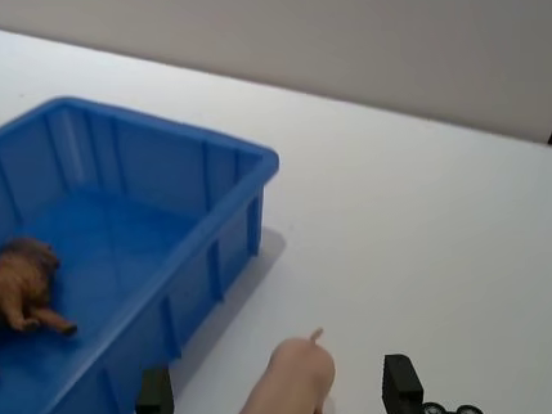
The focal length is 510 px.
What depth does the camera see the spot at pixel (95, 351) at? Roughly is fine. about 19cm
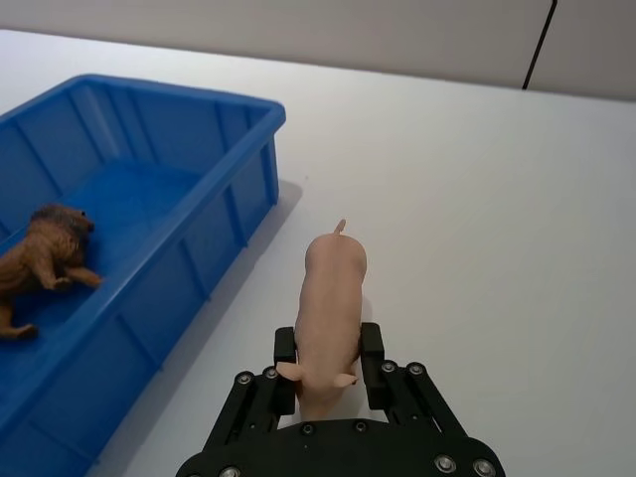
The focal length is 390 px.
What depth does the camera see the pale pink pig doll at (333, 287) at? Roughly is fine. about 17cm
